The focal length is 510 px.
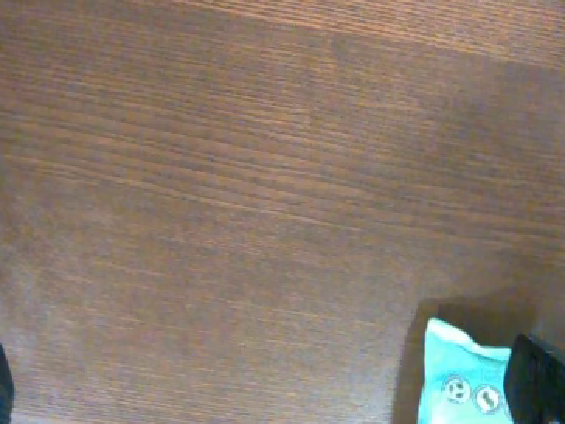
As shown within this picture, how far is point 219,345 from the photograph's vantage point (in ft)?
0.971

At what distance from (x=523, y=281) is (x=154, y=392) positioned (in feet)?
0.735

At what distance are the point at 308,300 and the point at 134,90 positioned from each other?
15.4cm

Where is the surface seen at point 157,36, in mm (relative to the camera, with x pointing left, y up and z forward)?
(69, 97, 271)

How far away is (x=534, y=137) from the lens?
28.4cm

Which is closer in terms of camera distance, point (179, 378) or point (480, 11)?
point (480, 11)

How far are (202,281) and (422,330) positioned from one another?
130 millimetres

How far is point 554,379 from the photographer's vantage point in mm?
87

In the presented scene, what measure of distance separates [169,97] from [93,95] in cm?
4.3

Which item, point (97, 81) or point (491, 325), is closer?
point (97, 81)

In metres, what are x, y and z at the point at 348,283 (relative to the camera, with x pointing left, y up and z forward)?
(-0.037, -0.041, 0.293)

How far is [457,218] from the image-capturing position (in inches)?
11.39

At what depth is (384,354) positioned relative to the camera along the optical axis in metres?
0.299

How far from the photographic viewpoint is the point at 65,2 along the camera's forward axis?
267mm

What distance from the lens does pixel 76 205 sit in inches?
11.12

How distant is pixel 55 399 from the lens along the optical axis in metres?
0.298

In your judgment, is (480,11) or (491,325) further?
(491,325)

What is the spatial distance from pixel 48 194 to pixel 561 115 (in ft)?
0.955

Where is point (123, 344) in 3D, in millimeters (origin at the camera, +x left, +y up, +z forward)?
(93, -77, 294)

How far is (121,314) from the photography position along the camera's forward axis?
29.2cm

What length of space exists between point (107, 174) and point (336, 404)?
0.617ft
